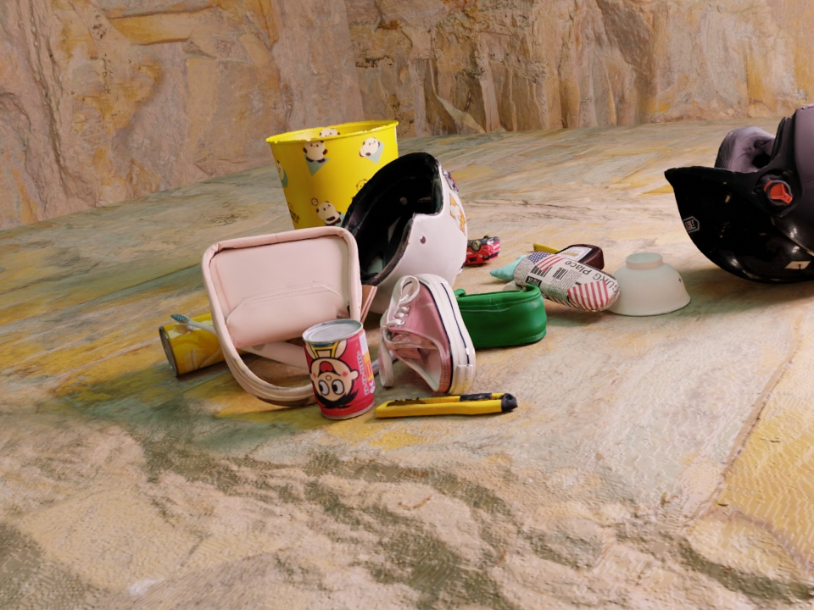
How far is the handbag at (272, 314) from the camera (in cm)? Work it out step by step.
Edge pixels: (284, 231), (284, 406)
Actual size: about 21.2 cm
Size in pixels = 406 - 231 = 175 px
Focal length: about 780 px
Depth = focal length * actual size / size in pixels = 780 * 21.2 / 175 = 94.5 cm
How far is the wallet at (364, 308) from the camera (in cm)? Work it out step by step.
Edge pixels: (293, 343), (371, 285)
Actual size: about 12.9 cm
Size in pixels = sqrt((371 - 293)^2 + (343 - 285)^2) = 97 px
Depth = focal length * actual size / size in pixels = 780 * 12.9 / 97 = 103.7 cm
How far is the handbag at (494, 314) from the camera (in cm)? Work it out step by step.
Edge pixels: (462, 318), (546, 316)
Actual size: about 10.9 cm
Size in pixels = sqrt((546 - 462)^2 + (318 - 316)^2) = 84 px
Depth = focal length * actual size / size in pixels = 780 * 10.9 / 84 = 101.2 cm
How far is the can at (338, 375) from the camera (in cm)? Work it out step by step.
Edge pixels: (331, 320), (351, 418)
Actual size: about 10.9 cm
Size in pixels = sqrt((351 - 331)^2 + (418 - 320)^2) = 100 px
Depth = focal length * actual size / size in pixels = 780 * 10.9 / 100 = 85.0 cm
